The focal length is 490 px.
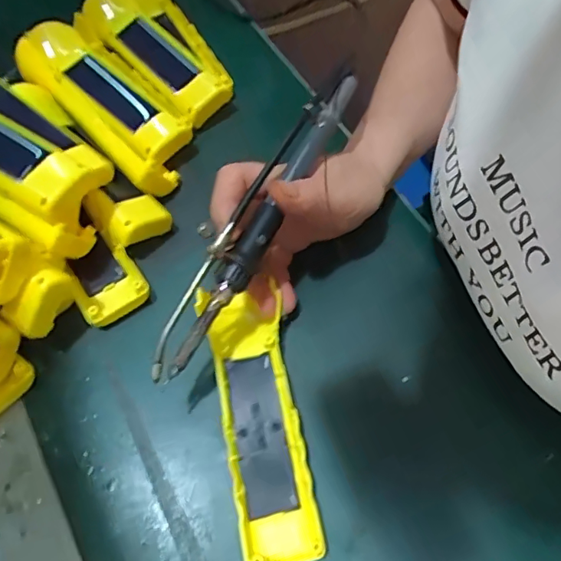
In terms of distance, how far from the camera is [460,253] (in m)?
0.28

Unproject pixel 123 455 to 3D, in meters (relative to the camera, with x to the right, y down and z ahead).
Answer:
(-0.095, 0.106, 0.299)

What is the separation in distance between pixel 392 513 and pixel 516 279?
15.2 centimetres

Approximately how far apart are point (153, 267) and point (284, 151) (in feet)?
0.45

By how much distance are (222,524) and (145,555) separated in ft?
0.15

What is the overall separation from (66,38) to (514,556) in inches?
20.63

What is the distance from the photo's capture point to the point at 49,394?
0.32 meters

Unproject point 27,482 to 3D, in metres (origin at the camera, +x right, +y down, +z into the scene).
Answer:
(-0.148, 0.118, 0.289)

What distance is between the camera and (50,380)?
0.32m

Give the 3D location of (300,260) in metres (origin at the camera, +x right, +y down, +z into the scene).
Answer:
(0.014, -0.014, 0.349)

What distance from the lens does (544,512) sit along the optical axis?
28.4 cm

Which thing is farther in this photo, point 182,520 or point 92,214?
point 92,214

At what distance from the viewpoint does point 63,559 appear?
0.27 metres

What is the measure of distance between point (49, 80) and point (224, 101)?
143 mm

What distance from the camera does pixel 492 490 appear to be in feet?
0.95

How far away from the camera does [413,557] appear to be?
0.921ft

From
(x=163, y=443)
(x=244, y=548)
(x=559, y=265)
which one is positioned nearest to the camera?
(x=559, y=265)

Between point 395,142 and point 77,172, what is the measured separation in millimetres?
213

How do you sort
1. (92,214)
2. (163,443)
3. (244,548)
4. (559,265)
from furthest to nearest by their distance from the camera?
(92,214) > (163,443) > (244,548) > (559,265)

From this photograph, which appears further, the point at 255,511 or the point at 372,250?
the point at 372,250

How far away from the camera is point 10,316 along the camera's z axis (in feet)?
0.95

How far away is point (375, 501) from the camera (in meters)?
0.29
